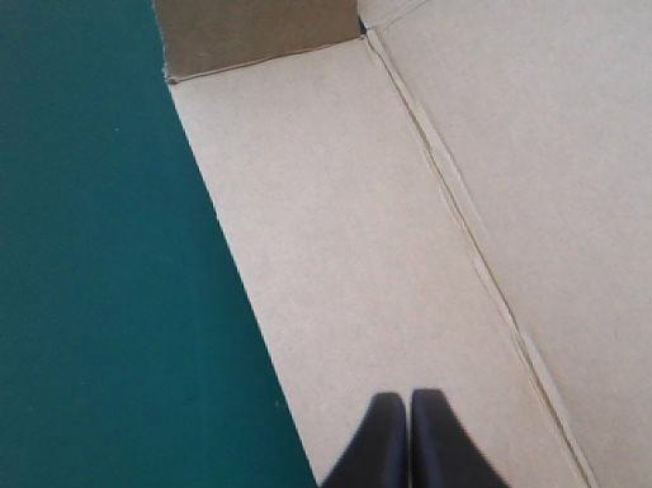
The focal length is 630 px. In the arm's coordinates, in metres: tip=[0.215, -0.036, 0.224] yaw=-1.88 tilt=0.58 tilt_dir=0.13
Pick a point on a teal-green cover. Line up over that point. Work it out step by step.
Teal-green cover: pixel (154, 465)
Where the gripper would land: (501, 400)
Error right in the image ≈ -0.176 m
Error up in the image ≈ -0.030 m
Image right, in the arm's axes = (cos(yaw), sin(yaw)) = (cos(-1.88), sin(-1.88)) = (-0.304, -0.953)
Image up, in the arm's axes = (-sin(yaw), cos(yaw)) = (0.953, -0.304)
Move = error right × image right + error up × image up = -0.176 × (-0.304, -0.953) + (-0.030) × (0.953, -0.304) = (0.025, 0.177) m
Target = tip + move = (0.215, -0.036) + (0.025, 0.177) = (0.240, 0.141) m
Length of the move = √(0.025² + 0.177²) = 0.179 m
Lined up before the move (within 0.02 m)? 0.179 ≥ 0.02, so no
